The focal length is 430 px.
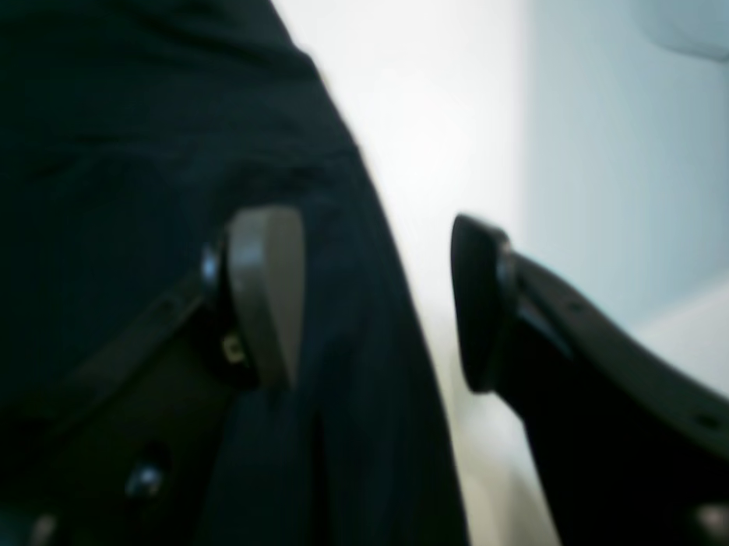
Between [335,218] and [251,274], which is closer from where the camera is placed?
[251,274]

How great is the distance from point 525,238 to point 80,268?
0.186 metres

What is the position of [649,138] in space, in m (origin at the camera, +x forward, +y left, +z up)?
(0.221, -0.150, 0.071)

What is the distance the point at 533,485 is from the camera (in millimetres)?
183

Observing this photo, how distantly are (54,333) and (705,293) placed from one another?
28.9 centimetres

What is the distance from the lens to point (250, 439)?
15.5 cm

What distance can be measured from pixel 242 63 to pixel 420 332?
0.135 m

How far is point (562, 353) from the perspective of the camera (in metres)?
0.070

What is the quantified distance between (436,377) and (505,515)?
66mm

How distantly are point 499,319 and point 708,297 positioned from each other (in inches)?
7.63

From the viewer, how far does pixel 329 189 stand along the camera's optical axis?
178 millimetres

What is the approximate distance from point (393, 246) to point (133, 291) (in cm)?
10.3

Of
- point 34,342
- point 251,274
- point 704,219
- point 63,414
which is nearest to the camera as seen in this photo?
point 63,414

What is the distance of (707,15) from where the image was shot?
0.240m

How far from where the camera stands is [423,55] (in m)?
0.208

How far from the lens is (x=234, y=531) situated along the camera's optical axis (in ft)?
0.497

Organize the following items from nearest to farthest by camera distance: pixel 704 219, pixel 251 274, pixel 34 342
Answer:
pixel 251 274 → pixel 34 342 → pixel 704 219

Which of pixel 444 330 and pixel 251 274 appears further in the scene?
pixel 444 330

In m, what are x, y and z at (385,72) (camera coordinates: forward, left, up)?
(0.203, -0.010, 0.095)

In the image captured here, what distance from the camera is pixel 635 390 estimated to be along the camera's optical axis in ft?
0.186

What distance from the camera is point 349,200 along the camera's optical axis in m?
0.181

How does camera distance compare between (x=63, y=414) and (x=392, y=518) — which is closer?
(x=63, y=414)

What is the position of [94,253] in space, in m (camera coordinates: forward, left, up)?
(0.159, 0.099, 0.007)
